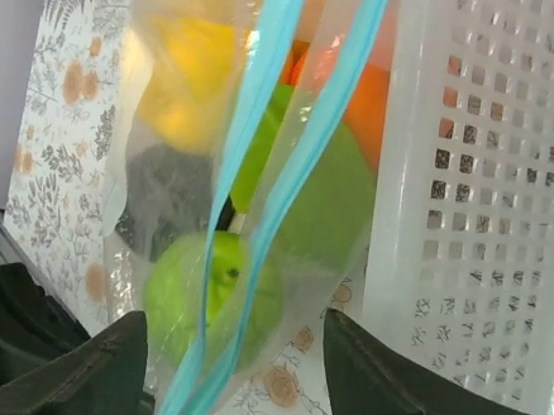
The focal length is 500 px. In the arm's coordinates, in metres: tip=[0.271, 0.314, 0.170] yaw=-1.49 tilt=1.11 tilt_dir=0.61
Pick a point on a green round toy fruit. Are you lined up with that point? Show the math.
Green round toy fruit: at (172, 290)
Spot straight below the gripper: (447, 299)
Offset right in the image ≈ -0.060 m
Offset up in the image ≈ 0.007 m
Image right, in the arm's axes = (cos(yaw), sin(yaw)) = (cos(-1.49), sin(-1.49)) = (0.081, -0.997)
Image up, in the arm's axes = (-sin(yaw), cos(yaw)) = (0.997, 0.081)
Move = offset right * image right + offset up * image up = -0.060 * (0.081, -0.997) + 0.007 * (0.997, 0.081) = (0.002, 0.060) m
Target = tip + move = (0.271, 0.314) + (0.002, 0.060) = (0.273, 0.374) m
Distance to move = sqrt(0.002^2 + 0.060^2) = 0.060 m
Lined up (within 0.02 m)? 0.060 >= 0.02, so no
